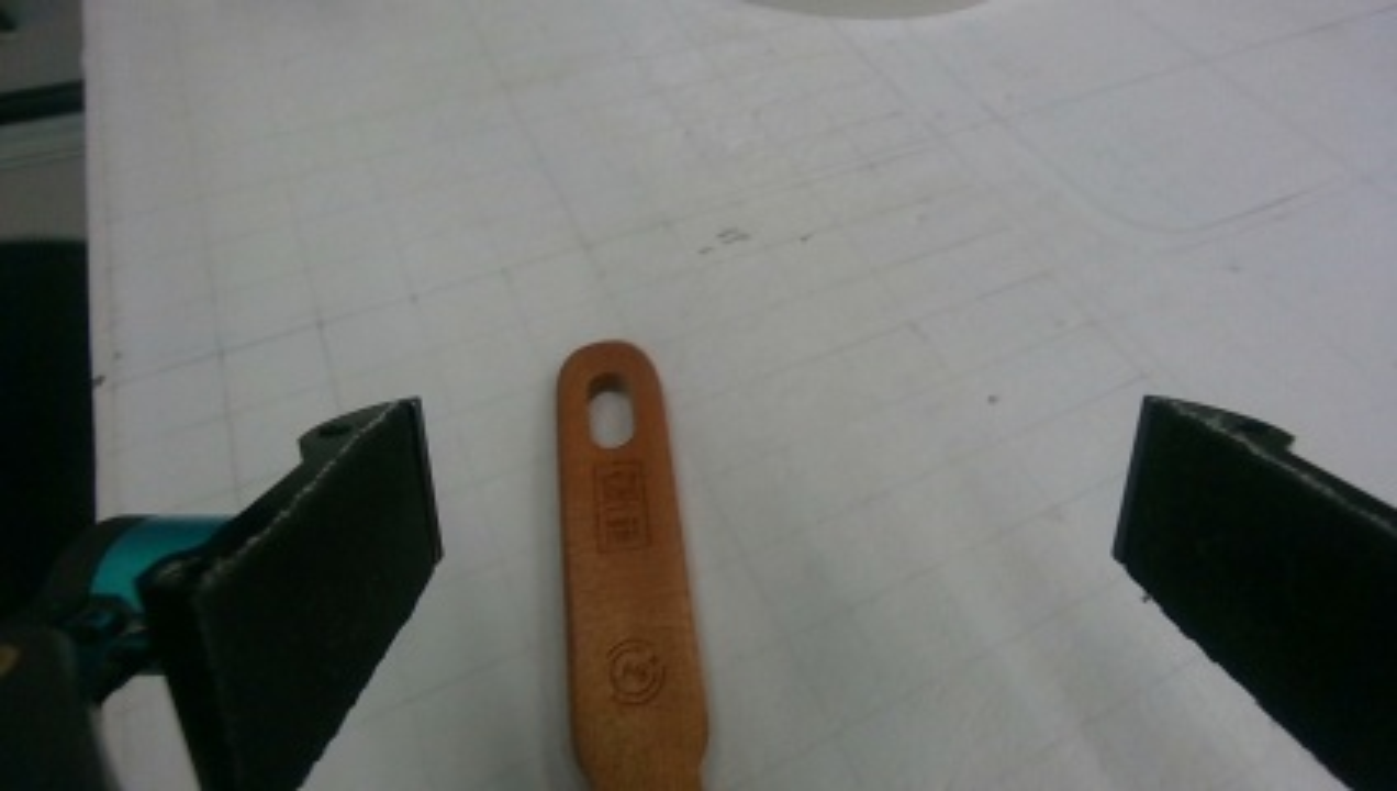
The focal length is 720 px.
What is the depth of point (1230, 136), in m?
0.24
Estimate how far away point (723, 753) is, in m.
0.13
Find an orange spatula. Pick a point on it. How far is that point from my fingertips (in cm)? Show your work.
Where the fingertips would meet: pixel (754, 436), depth: about 11.2 cm
Orange spatula: pixel (630, 571), depth: about 14.0 cm
Ahead = object depth - fingertip depth = 14.0 - 11.2 = 2.8 cm
Right of the fingertips: about -2.2 cm
Down from the fingertips: about 2.8 cm
Straight-line distance = sqrt(ahead^2 + right^2 + down^2) = sqrt(2.8^2 + (-2.2)^2 + 2.8^2) = 4.5 cm
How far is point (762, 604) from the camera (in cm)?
14.6
